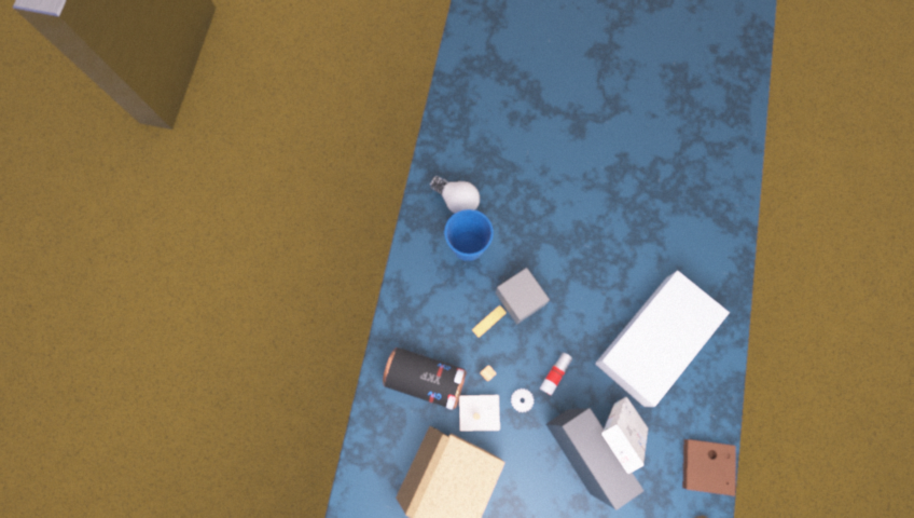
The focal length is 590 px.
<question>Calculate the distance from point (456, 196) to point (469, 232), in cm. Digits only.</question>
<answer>7.3</answer>
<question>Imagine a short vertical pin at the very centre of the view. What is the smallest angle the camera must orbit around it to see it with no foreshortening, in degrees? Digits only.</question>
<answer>75</answer>
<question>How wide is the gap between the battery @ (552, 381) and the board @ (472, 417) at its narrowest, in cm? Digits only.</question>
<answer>6.9</answer>
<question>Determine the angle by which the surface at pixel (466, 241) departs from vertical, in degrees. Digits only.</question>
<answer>90</answer>
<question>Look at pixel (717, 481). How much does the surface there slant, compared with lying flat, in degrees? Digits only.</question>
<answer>0</answer>
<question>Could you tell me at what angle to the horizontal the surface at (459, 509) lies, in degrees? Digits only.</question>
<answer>0</answer>
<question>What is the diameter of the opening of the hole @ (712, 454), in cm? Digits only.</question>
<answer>1.5</answer>
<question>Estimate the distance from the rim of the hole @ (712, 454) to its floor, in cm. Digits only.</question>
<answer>1.6</answer>
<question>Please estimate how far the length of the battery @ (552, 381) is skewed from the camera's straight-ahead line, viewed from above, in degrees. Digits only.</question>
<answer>33</answer>
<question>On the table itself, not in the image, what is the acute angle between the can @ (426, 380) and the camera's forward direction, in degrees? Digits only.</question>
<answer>72</answer>
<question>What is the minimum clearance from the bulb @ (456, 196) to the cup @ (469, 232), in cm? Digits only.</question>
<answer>1.6</answer>
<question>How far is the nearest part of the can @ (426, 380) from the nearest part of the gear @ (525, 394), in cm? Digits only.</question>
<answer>8.1</answer>
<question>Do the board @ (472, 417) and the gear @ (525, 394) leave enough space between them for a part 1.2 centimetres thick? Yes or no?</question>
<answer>Yes.</answer>
